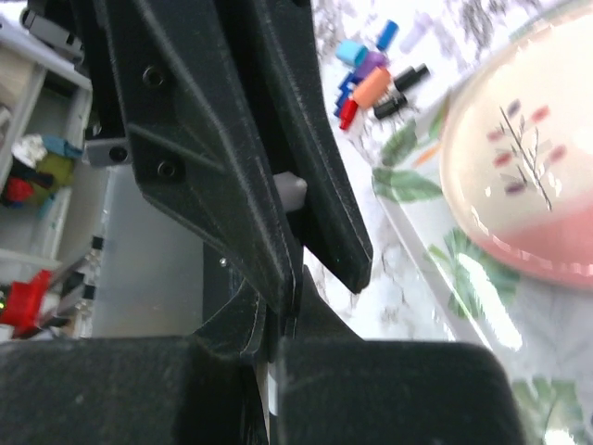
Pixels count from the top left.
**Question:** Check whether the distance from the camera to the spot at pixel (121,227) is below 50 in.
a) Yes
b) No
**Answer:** a

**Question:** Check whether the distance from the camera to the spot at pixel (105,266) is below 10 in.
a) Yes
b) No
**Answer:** b

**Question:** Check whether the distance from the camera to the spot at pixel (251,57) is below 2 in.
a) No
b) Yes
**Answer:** a

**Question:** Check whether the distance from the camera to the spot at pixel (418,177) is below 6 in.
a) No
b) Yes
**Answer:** a

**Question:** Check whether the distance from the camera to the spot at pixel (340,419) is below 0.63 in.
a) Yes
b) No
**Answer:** b

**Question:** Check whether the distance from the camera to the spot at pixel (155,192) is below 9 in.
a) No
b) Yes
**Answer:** b

